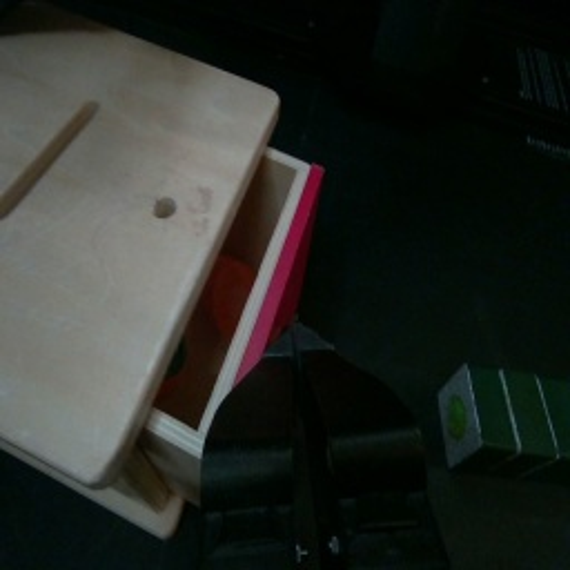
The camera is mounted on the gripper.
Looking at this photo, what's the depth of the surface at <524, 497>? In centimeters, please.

~21.8 cm

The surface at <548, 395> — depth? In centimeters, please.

~20.4 cm

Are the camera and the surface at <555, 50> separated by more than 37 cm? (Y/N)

Y

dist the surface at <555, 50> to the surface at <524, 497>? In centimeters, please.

~49.4 cm

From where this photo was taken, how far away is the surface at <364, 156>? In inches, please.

~13.5 in

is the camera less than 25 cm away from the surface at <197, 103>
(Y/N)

Y

